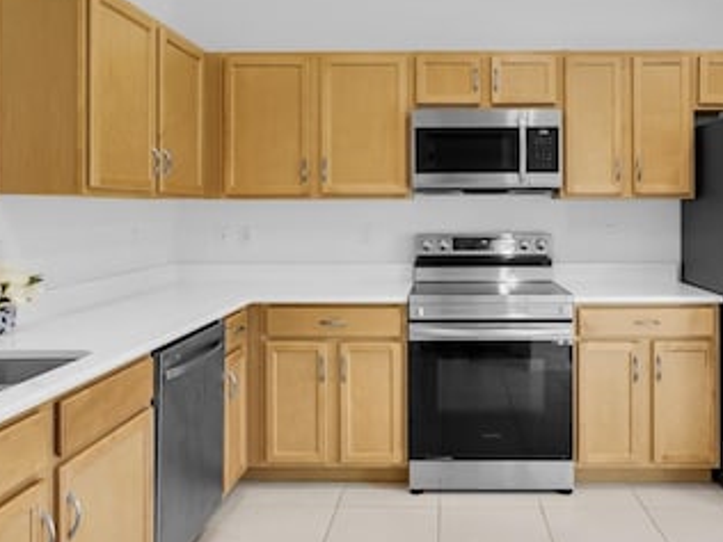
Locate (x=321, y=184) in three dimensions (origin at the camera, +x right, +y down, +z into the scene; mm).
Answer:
(-201, -469, 3914)

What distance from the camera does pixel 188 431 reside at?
9.30ft

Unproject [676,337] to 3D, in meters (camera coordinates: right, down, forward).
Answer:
(1.52, 0.32, 3.44)

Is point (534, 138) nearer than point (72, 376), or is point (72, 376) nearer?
point (72, 376)

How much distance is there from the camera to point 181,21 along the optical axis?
4.23 metres

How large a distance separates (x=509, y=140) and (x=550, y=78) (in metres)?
0.41

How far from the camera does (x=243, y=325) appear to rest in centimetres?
353

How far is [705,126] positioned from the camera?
3.55 m

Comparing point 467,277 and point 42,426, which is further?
point 467,277

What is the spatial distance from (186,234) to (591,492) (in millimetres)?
2581

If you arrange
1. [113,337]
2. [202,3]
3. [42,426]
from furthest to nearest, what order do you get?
[202,3] → [113,337] → [42,426]

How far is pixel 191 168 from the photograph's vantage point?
3553 millimetres

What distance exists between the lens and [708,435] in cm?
346

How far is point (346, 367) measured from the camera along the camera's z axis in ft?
11.9

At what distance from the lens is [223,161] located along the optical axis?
3953mm

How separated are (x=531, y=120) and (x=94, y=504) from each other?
2.57m

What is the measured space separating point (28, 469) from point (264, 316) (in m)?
1.82

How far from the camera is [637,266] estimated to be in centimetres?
405

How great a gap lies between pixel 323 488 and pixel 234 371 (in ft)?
2.58

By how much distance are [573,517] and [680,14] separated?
9.02 ft

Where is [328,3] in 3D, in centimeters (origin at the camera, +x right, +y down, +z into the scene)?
(-18, -154, 412)

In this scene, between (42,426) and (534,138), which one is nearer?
(42,426)

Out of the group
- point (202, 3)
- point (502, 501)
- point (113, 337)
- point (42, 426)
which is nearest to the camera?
point (42, 426)
